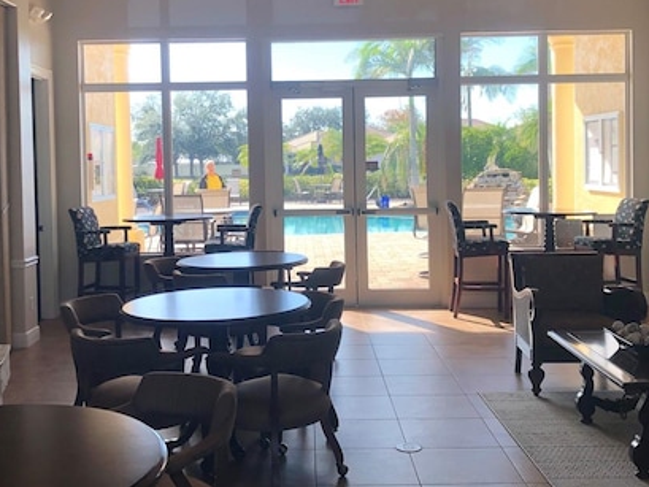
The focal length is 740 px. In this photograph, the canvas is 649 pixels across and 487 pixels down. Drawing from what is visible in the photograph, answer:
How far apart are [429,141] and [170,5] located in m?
3.25

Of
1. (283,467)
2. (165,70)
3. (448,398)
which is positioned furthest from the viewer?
(165,70)

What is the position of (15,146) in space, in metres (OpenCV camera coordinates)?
(-2.72, -0.85, 6.35)

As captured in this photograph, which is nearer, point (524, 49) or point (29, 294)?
point (29, 294)

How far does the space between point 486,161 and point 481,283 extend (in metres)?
1.37

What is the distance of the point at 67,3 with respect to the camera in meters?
7.84

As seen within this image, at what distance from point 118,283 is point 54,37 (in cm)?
280

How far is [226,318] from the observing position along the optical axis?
12.8ft

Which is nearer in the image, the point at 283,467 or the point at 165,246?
the point at 283,467

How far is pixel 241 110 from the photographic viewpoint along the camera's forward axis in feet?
26.9

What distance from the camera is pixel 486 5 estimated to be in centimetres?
803

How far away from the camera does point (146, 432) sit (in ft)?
7.49

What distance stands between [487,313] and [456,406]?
327 cm

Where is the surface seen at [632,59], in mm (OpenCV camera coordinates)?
(3397, -2038, 8175)

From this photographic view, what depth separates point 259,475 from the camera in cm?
388

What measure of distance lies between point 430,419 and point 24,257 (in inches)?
157

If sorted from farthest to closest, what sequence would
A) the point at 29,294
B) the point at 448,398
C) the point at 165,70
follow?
the point at 165,70 > the point at 29,294 > the point at 448,398

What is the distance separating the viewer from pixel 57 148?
8016 mm

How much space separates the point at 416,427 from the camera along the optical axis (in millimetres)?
4562

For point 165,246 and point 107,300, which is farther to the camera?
point 165,246

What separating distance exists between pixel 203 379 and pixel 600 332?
3.15m

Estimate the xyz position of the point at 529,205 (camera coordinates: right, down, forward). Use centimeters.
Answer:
(230, -44, 839)

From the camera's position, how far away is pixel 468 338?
687cm
